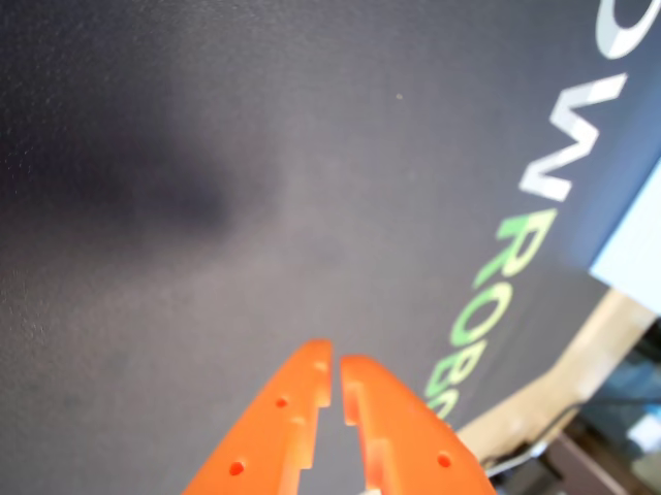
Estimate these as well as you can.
- closer one? the printed letters seen at (516, 249) / pixel (217, 220)
- Pixel (217, 220)
- Where along the depth axis is pixel (207, 296), counting from the camera? (in cm)
- 13.8 centimeters
- Depth to pixel (54, 128), please. (in cm)
- 8.7 centimeters
- Farther one, pixel (442, 136) or pixel (208, 24)?
- Pixel (442, 136)
